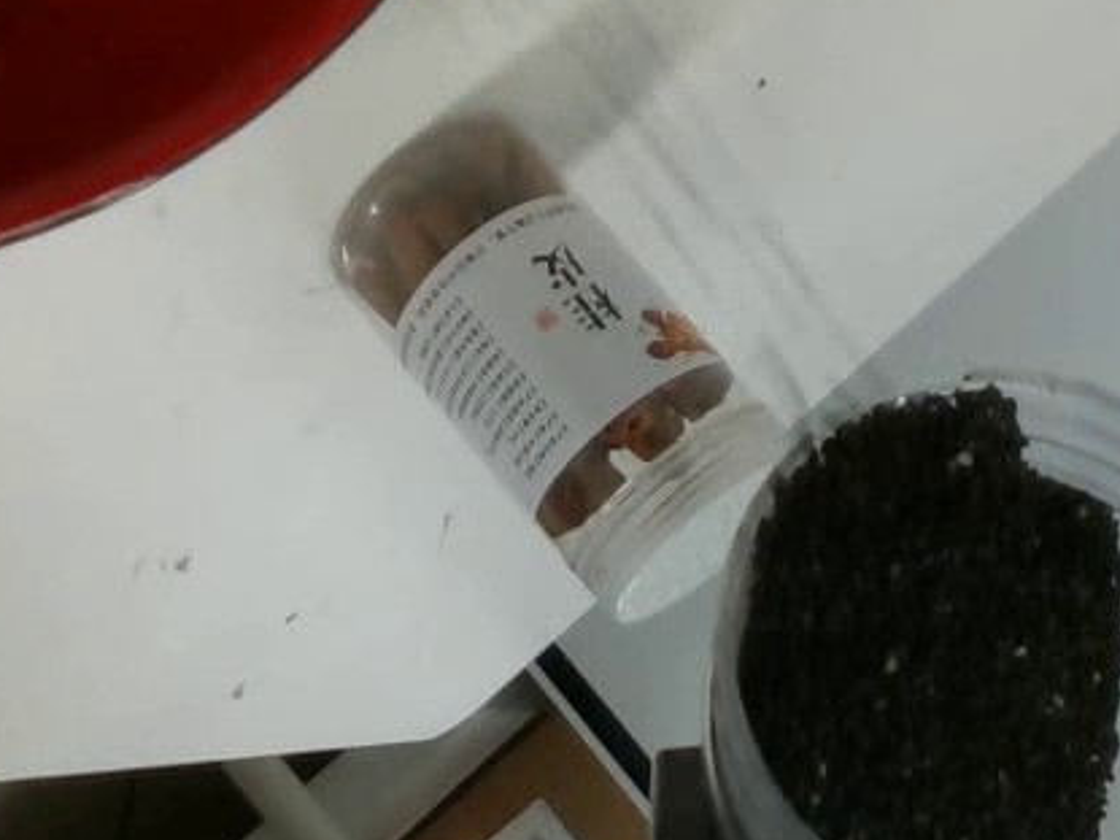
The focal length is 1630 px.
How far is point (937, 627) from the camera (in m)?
0.19
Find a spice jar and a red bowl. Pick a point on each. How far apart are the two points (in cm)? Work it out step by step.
Spice jar: at (543, 341), depth ≈ 38.5 cm
Red bowl: at (9, 98), depth ≈ 23.1 cm
Difference across the image ≈ 6.0 cm
Depth difference = 38.5 − 23.1 = 15.4 cm
Distance = √(difference across the image² + depth difference²) = √(6.0² + 15.4²) = 16.5 cm
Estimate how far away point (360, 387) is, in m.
0.49
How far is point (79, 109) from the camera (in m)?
0.23
